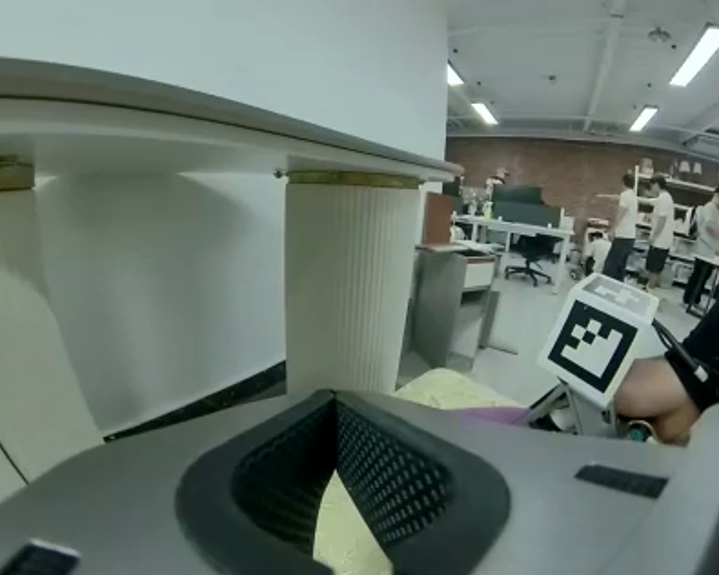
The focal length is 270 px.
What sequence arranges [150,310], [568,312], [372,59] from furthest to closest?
[372,59] > [150,310] > [568,312]

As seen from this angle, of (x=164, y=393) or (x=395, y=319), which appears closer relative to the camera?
(x=395, y=319)

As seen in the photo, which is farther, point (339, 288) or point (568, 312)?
point (339, 288)

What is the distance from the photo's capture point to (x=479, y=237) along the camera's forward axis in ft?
13.06

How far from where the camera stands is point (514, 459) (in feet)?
0.21

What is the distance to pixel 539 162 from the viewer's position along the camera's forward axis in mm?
4823

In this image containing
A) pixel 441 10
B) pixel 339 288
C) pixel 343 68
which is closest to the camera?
pixel 339 288

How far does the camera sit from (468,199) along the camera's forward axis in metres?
3.61

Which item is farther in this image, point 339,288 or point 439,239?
point 439,239

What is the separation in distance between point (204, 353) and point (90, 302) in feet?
1.11

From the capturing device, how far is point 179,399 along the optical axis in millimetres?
674

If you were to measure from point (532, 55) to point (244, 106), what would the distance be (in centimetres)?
411.9

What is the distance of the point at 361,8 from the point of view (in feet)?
2.53

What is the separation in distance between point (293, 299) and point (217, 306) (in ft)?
1.02

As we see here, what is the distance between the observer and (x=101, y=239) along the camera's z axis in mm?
428

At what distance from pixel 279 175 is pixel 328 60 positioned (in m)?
0.61

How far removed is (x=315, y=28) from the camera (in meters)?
0.66

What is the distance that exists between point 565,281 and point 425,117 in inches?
142.86

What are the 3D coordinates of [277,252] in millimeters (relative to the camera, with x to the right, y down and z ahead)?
(-254, -108, 818)

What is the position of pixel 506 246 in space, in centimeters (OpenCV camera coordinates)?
(222.7, -57.7, 386.0)

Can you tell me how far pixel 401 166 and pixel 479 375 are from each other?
1.55 meters

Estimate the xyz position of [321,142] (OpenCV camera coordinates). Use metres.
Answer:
(-0.034, -0.134, 0.230)

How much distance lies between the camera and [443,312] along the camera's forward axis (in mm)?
1509
